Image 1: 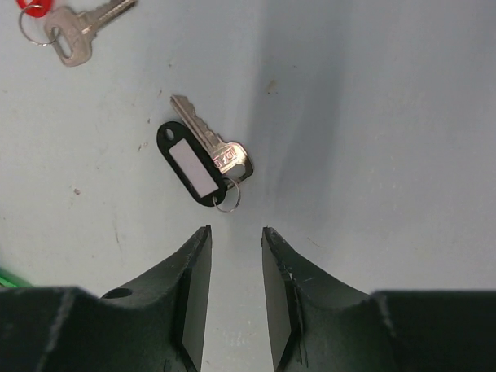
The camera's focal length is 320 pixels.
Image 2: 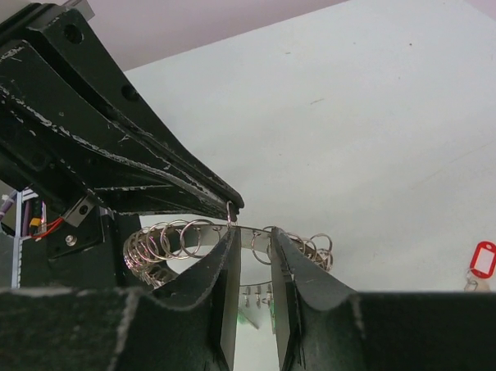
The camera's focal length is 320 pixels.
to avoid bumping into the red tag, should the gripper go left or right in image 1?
right
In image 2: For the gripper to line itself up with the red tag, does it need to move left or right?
right
